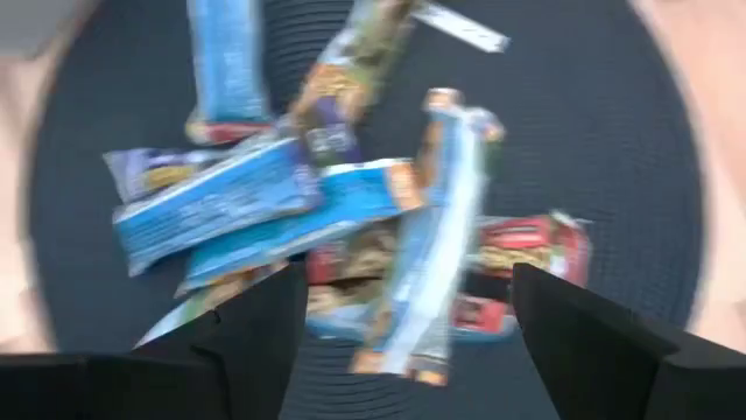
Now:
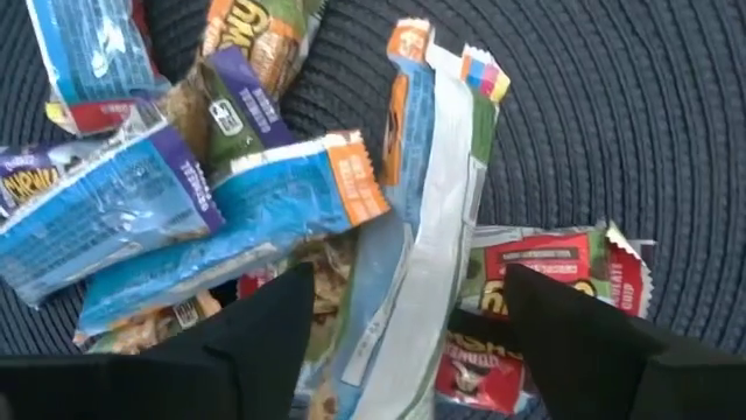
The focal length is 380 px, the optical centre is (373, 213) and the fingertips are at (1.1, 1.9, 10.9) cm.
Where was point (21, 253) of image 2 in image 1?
[158, 222]
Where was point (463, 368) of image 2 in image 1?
[466, 305]
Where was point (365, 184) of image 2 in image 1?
[409, 189]
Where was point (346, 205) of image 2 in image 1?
[396, 201]
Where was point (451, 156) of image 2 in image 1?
[465, 171]
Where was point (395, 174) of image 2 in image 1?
[428, 180]
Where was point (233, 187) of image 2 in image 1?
[325, 183]
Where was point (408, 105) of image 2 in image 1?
[439, 138]
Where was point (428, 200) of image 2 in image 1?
[448, 198]
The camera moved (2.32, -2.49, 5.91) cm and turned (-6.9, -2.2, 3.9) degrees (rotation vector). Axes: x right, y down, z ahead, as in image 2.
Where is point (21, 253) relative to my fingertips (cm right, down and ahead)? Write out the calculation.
Same point in image 1: (158, 222)
Lens distortion: small
Corrected for the turn = (158, 222) rotated by (6.9, 2.2, -3.9) degrees = (176, 190)
Parallax in x = 176 − 21 = 155 px
Pixels from centre = 176 − 373 = -197 px
Depth = (focal length × move right − pixels from centre × move ahead) / parallax = (380 × 2.32 − (-197) × 5.91) / 155 = (881.6 − (-1164.27)) / 155 = 2045.87 / 155 = 13.2 cm
Right of the camera ≈ -12.4 cm
Down from the camera ≈ 1.4 cm
Offset = (right, down, depth) − fingertips = (-12.4, 1.4, 13.2) − (1.1, 1.9, 10.9) = (-13.5, -0.5, 2.3) cm
Would the fingertips close on that exact spot? no
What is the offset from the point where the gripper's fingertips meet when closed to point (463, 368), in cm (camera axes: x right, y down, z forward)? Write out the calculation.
Same point in image 1: (466, 305)
Lens distortion: small
Corrected for the turn = (466, 305) rotated by (6.9, 2.2, -3.9) degrees = (484, 252)
Parallax in y = 252 − 368 = -116 px
Pixels from centre = 252 − 213 = 39 px
Depth = (focal length × move down − pixels from centre × move ahead) / parallax = (380 × (-2.49) − 39 × 5.91) / (-116) = (-946.2 − 230.49) / (-116) = -1176.69 / (-116) = 10.1 cm
Right of the camera = (x − centre x) × depth / focal length = (463 − 373) × 10.1 / 380 = 2.4 cm
Down from the camera = (y − centre y) × depth / focal length = (368 − 213) × 10.1 / 380 = 4.1 cm
Offset = (right, down, depth) − fingertips = (2.4, 4.1, 10.1) − (1.1, 1.9, 10.9) = (1.3, 2.2, -0.8) cm
Would the fingertips close on that exact spot? no
